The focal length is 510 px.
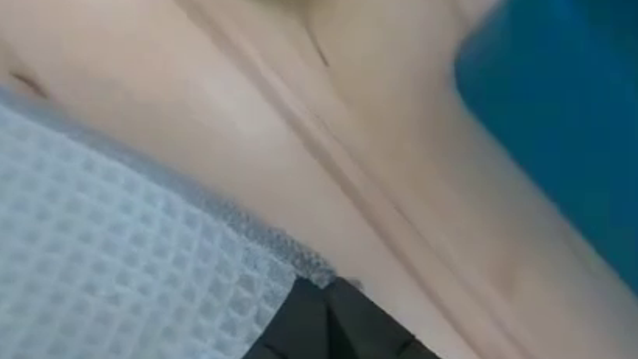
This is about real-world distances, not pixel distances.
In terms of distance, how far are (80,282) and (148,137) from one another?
0.164 feet

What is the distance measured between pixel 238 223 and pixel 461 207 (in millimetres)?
79

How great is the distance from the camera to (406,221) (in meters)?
0.17

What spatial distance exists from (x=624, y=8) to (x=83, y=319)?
0.21 meters

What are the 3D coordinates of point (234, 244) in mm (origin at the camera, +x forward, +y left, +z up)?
(143, 25, -19)

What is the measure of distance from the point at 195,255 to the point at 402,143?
0.260 feet

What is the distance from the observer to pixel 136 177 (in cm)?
14.2

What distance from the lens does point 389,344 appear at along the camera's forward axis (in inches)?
2.91

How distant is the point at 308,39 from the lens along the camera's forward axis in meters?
0.17

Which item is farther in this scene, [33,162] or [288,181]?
[288,181]

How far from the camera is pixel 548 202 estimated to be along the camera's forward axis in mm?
185

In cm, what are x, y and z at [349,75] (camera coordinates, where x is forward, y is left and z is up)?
(17.5, -1.0, 3.5)

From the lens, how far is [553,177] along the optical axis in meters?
0.17

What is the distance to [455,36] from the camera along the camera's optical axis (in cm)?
18.4

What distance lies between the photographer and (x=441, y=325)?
0.17 meters

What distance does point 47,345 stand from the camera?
13.2 cm

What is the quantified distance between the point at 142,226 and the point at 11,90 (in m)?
0.06

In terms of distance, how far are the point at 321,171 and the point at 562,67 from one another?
7.5 centimetres

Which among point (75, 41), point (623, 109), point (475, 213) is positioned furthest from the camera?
point (475, 213)

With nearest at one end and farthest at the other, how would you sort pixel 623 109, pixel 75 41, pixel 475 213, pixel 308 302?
pixel 308 302
pixel 623 109
pixel 75 41
pixel 475 213

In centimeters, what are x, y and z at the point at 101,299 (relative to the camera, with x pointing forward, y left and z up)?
(13.7, 6.2, -3.4)

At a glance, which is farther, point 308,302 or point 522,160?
point 522,160
